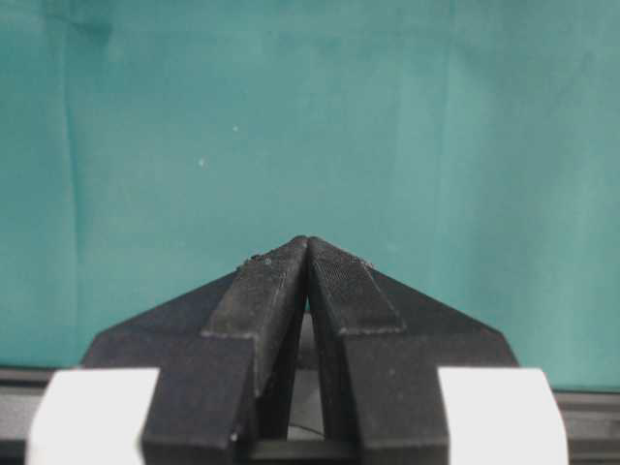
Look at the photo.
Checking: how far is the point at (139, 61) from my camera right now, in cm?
25.5 cm
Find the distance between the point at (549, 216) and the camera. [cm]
27.2 cm
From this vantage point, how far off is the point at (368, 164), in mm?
266 mm
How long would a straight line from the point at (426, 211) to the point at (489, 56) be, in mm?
70 mm
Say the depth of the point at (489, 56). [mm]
260 mm
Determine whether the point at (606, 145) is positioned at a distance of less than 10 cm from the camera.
no
